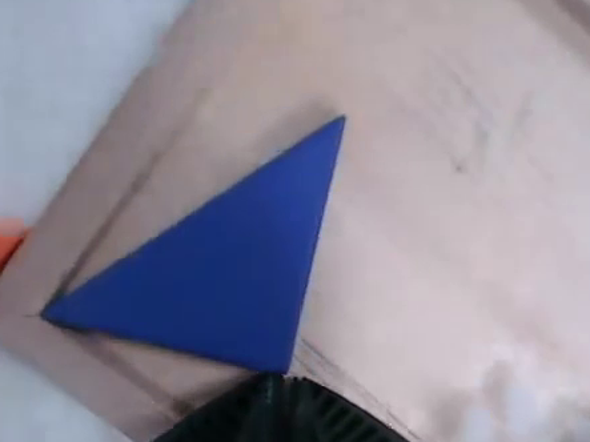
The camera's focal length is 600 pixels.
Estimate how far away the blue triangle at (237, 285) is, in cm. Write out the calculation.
Actual size ≈ 3.5 cm
Endpoints: (192, 214), (288, 364)
Size in the image = √((288 − 192)² + (364 − 214)²) = 178 px
Distance = focal length × actual size / size in the image = 600 × 3.5 / 178 = 11.8 cm
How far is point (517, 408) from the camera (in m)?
0.13
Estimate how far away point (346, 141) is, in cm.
11.2
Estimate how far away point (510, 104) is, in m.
0.11
